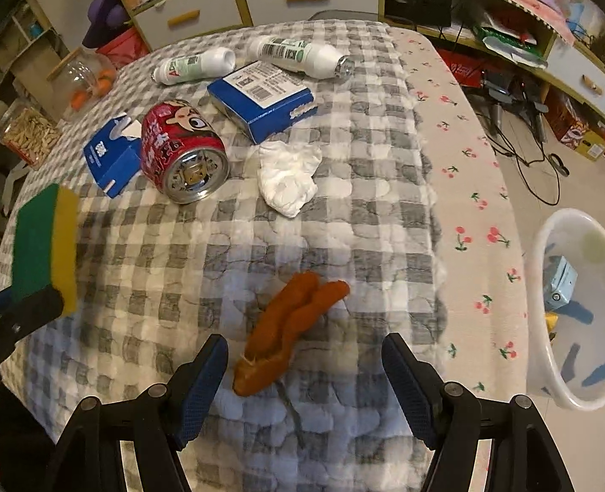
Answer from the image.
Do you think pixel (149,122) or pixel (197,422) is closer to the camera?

Pixel (197,422)

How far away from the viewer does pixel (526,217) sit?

45.6 cm

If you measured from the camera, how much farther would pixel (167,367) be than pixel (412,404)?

5.8 cm

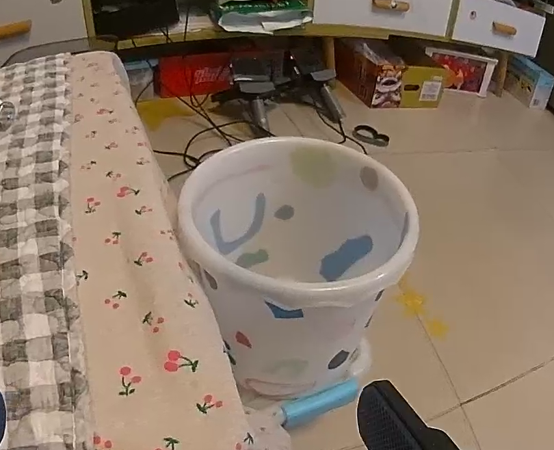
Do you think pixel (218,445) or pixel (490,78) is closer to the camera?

Pixel (218,445)

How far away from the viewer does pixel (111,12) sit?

82.0 cm

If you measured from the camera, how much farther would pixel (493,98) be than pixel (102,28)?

56.1 cm

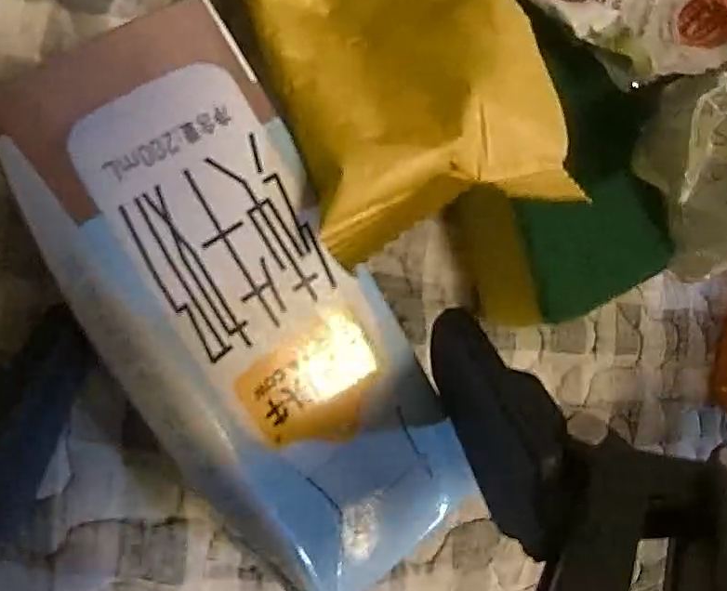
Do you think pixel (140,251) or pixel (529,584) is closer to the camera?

Pixel (140,251)

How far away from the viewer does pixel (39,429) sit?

8.0 cm

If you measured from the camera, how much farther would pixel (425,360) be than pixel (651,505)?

7.9 cm

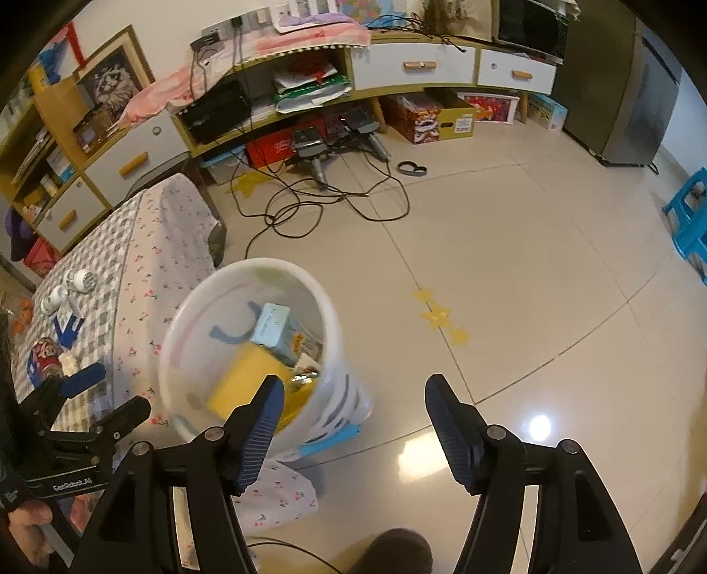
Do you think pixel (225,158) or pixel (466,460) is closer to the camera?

Pixel (466,460)

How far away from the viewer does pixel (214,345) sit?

29.5 cm

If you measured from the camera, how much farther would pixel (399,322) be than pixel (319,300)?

32.4 cm

